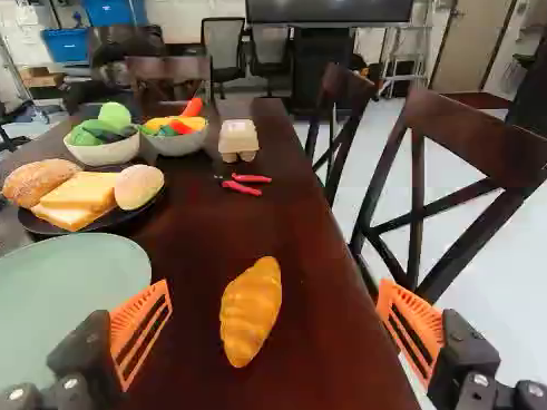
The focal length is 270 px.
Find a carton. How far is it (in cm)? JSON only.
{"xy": [238, 137], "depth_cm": 59.8}
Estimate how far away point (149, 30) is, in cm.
227.0
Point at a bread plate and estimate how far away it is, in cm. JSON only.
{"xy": [116, 217], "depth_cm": 44.6}
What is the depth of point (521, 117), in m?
2.305
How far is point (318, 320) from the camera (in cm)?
30.8
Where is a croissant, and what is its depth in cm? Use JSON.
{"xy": [250, 313], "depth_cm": 27.3}
